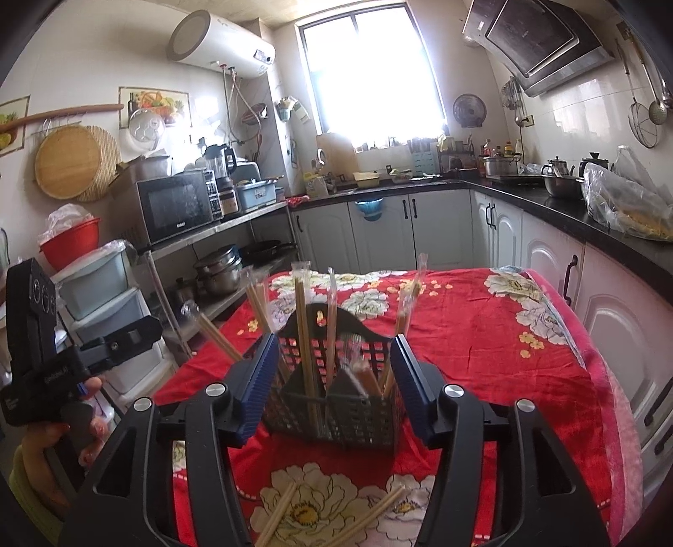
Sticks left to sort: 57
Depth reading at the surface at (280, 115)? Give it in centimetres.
184 centimetres
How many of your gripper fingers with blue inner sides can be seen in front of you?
Two fingers
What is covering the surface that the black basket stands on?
It is covered by a red cloth with a pattern of large pale flowers.
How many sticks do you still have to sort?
I still have 57 sticks to sort.
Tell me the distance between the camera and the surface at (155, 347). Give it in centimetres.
80 centimetres
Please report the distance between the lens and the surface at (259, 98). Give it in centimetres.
171 centimetres
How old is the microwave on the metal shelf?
I can't tell the microwave's age from a photo.
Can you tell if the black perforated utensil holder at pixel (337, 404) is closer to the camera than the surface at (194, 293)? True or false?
true
